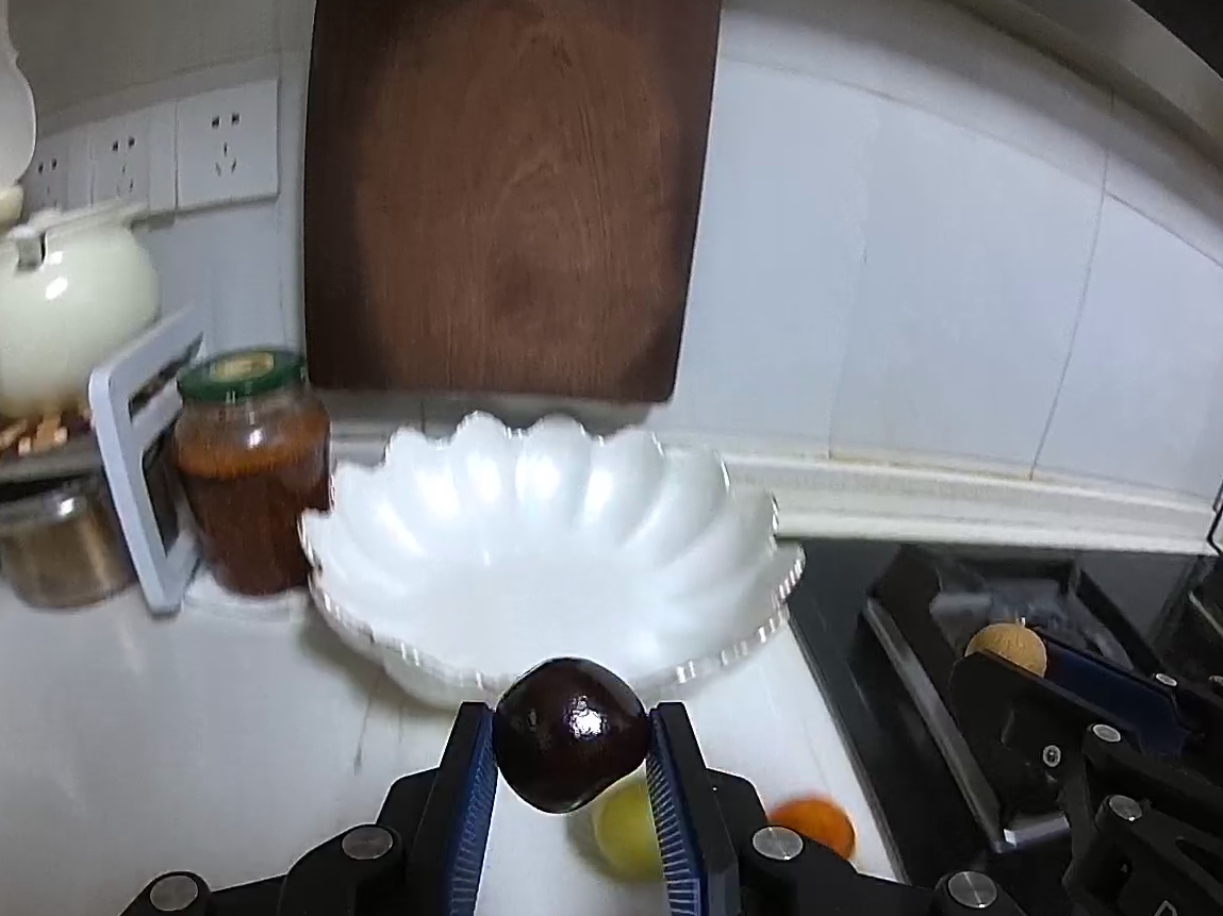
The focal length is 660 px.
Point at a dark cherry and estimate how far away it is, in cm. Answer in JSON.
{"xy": [568, 726], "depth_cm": 10.9}
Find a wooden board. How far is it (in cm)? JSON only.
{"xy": [510, 93], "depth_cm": 34.0}
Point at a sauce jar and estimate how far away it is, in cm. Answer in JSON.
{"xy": [249, 428], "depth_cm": 33.6}
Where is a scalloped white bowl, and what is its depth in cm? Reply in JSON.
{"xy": [485, 553], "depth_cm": 44.1}
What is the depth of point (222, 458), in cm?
33.1
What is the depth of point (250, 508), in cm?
35.1
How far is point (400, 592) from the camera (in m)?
0.389
